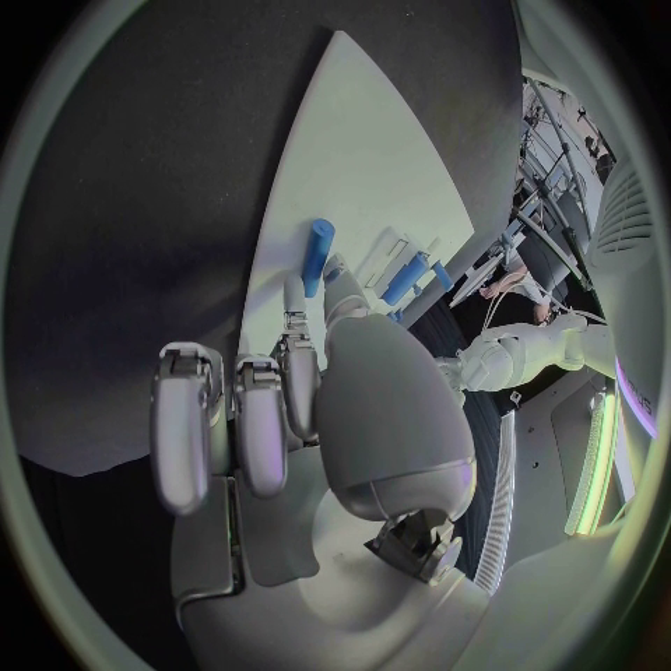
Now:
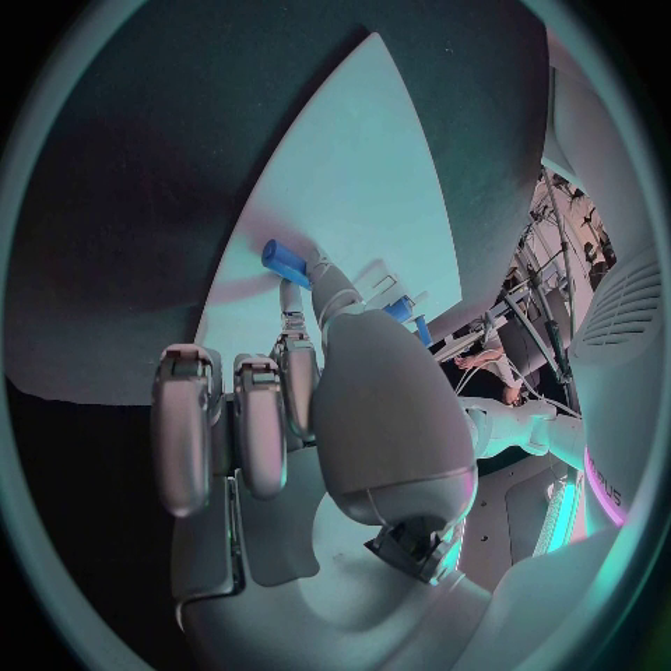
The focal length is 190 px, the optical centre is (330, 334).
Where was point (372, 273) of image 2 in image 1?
[384, 241]
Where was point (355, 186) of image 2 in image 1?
[354, 174]
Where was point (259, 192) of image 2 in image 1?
[270, 215]
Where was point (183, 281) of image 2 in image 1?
[218, 317]
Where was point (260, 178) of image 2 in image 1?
[268, 203]
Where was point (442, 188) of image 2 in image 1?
[433, 141]
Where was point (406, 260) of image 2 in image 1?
[413, 218]
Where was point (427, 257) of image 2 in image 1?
[432, 208]
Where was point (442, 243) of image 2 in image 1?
[444, 190]
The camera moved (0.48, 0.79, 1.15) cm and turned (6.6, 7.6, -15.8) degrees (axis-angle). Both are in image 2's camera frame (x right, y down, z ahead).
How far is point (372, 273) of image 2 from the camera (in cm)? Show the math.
In image 1: (384, 241)
Lens distortion: too large to triangulate
Depth ≈ 16.0 cm
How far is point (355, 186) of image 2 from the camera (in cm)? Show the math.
In image 1: (354, 174)
Lens distortion: too large to triangulate
Depth ≈ 9.4 cm
